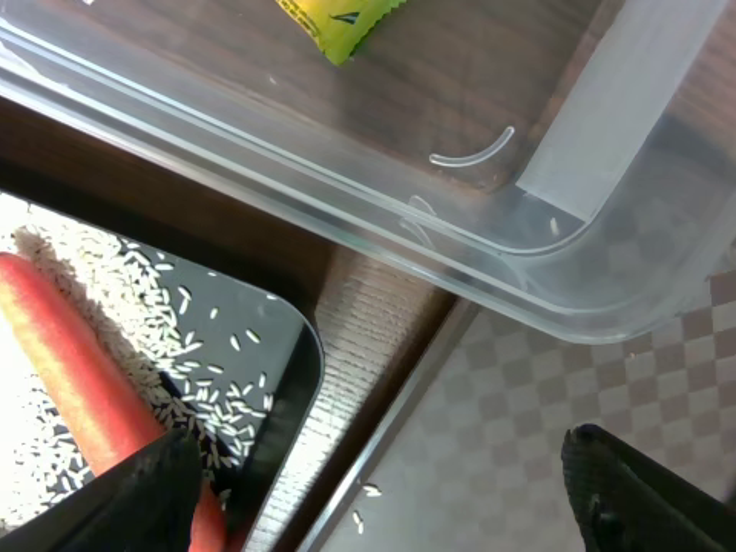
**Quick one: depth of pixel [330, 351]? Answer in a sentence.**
Pixel [330, 351] lies at roughly 20.1 centimeters from the camera.

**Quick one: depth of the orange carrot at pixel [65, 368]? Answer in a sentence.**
The orange carrot at pixel [65, 368] lies at roughly 17.8 centimeters from the camera.

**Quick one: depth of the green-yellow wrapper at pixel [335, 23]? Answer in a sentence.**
The green-yellow wrapper at pixel [335, 23] lies at roughly 14.7 centimeters from the camera.

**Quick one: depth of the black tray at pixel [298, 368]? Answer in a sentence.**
The black tray at pixel [298, 368] lies at roughly 20.0 centimeters from the camera.

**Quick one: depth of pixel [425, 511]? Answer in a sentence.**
Pixel [425, 511] lies at roughly 22.3 centimeters from the camera.

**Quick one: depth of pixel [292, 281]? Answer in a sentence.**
Pixel [292, 281] lies at roughly 19.2 centimeters from the camera.

